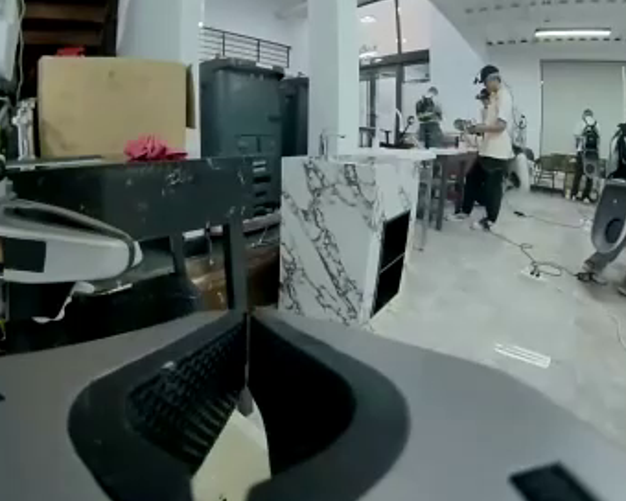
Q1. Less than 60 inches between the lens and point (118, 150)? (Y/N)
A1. Y

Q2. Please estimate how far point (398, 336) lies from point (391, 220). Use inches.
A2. About 24.4 inches

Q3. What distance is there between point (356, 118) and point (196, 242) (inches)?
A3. About 46.9 inches

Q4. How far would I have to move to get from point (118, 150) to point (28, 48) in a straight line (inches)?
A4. About 85.5 inches

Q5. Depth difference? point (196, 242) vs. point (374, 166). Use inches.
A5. About 16.2 inches

